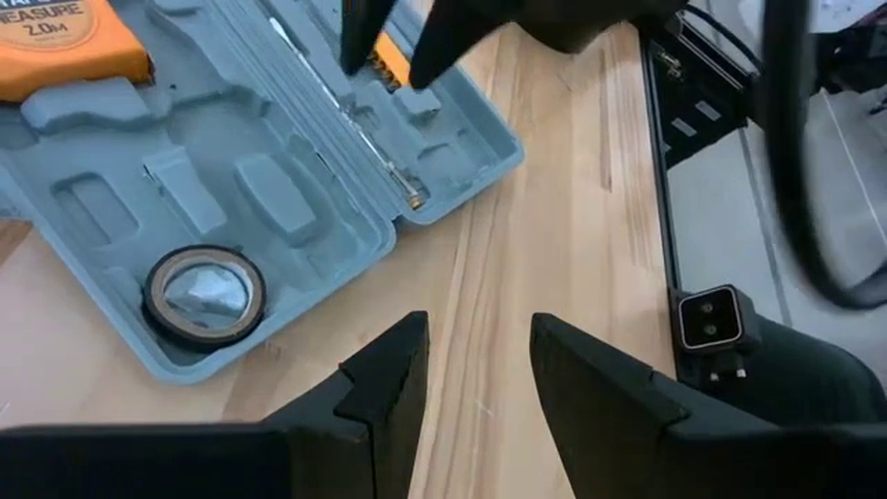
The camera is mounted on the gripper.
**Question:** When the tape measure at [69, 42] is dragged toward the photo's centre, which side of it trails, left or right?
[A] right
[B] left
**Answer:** [B] left

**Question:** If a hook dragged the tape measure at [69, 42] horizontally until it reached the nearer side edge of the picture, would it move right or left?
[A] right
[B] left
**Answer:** [B] left

